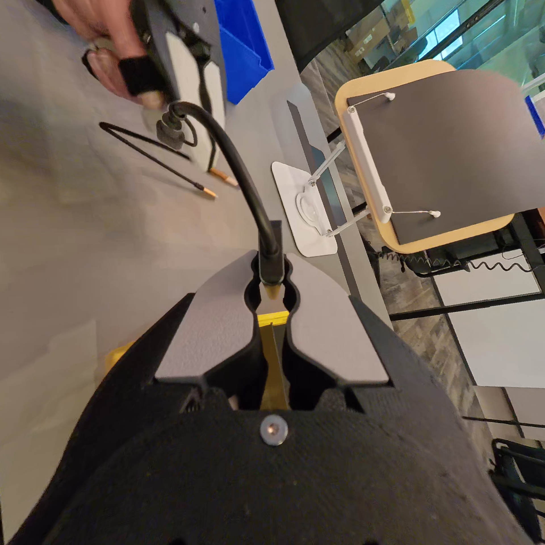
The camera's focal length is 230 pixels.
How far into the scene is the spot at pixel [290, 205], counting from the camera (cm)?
50.0
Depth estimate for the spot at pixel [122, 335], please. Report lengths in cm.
23.1
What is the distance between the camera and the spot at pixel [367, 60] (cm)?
491.4
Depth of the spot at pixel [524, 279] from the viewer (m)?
3.155
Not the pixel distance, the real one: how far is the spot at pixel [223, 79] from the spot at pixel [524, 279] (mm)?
4596
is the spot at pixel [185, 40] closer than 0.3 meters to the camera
yes
